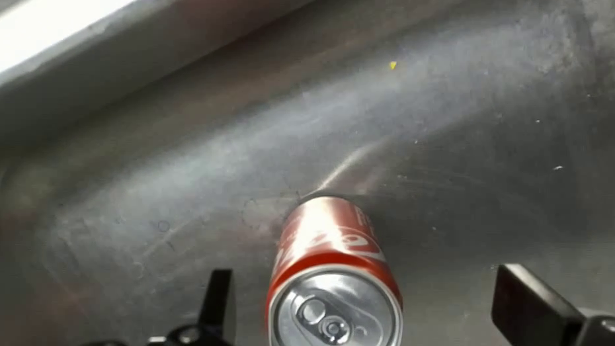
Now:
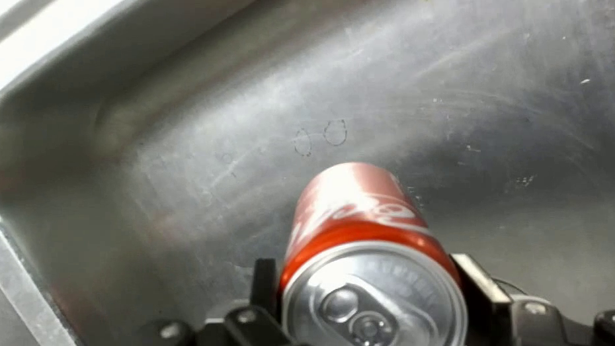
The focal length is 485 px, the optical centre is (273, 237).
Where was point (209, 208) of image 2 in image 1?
[141, 280]
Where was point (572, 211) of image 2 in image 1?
hidden
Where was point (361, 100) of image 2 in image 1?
[318, 172]
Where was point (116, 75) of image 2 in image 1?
[27, 132]
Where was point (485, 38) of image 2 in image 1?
[455, 114]
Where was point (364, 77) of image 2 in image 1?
[322, 147]
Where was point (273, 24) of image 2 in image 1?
[221, 82]
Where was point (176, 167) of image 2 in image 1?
[102, 233]
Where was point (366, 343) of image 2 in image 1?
moved
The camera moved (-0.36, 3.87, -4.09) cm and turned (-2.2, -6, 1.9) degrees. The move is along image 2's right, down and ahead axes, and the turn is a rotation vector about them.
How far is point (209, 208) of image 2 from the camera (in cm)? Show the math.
Same point in image 1: (141, 280)
Lens distortion: small
With the camera's turn undone = (141, 280) rotated by (2.2, 6, -1.9) degrees = (196, 264)
Parallax in y = 264 - 208 = 56 px
Pixels from centre = 264 - 237 = 27 px
Depth = (focal length * move down - pixels from centre * move ahead) / parallax = (485 * 3.87 - 27 * (-4.09)) / 56 = (1876.95 - (-110.43)) / 56 = 1987.38 / 56 = 35.5 cm
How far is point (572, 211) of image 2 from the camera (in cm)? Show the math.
Same point in image 1: hidden, so can't triangulate
Depth by eye ≈ 30.8 cm
